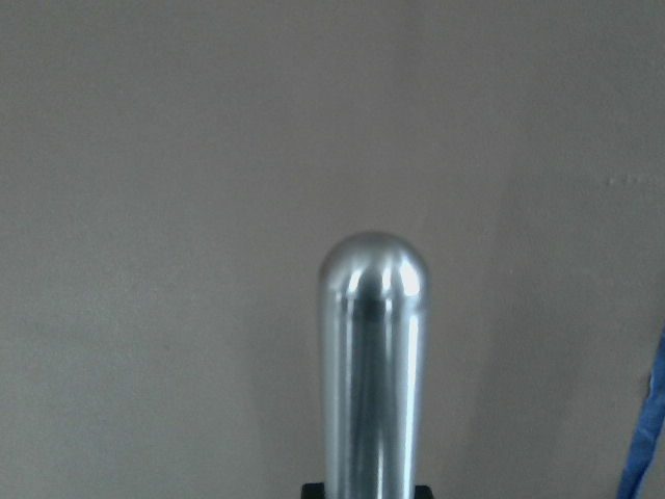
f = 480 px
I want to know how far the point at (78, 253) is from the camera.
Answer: about 7.7 in
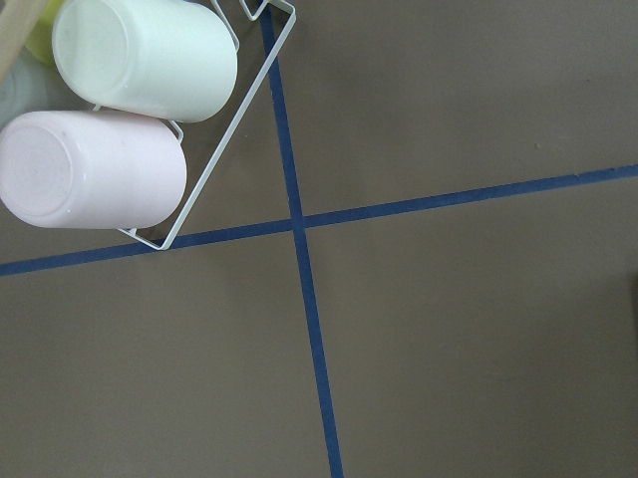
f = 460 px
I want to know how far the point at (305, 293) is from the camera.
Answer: about 15.0 in
